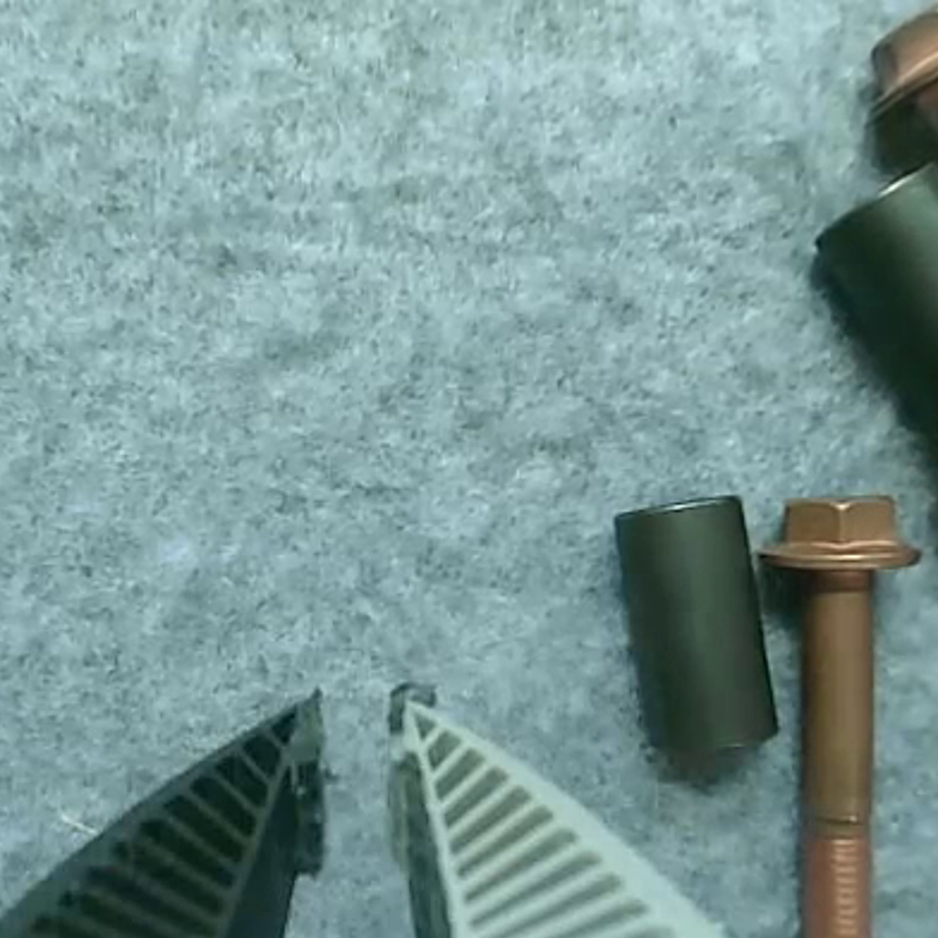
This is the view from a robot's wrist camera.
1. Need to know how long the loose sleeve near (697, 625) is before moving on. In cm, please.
3.4cm.
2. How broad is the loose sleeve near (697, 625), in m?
0.017m.
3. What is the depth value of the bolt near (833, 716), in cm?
15.0cm.
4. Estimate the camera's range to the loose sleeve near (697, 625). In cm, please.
14.6cm.
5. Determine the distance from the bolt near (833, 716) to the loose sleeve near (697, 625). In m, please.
0.024m.
